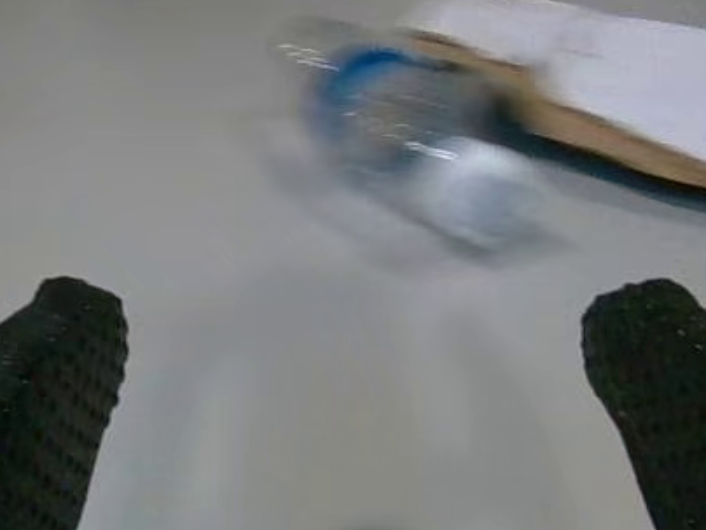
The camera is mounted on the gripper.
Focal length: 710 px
Operator: What is the depth value of the spot at pixel <72, 396>? In mm, please.
Robot: 80 millimetres
Operator: Tell me: the spot at pixel <502, 406> or the bottle at <408, 126>, which is nearer the camera?
Robot: the spot at pixel <502, 406>
Operator: How much distance lies between the spot at pixel <502, 406> and the bottle at <408, 126>, point to point? In mm, please.
Robot: 124 millimetres
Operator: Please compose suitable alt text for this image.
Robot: Open black gripper fingers above a pale surface, with a motion-blurred clear and blue object ahead of them.
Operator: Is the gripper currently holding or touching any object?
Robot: No, the gripper's fingers are open and nothing is held between them.
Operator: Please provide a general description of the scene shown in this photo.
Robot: Two dark, textured gripper fingers extend over a plain, pale grey surface. Beyond them lies a blurred, transparent object with a blue section, resembling a plastic bottle. At the upper right is part of a flat object with a white top and a brown edge.
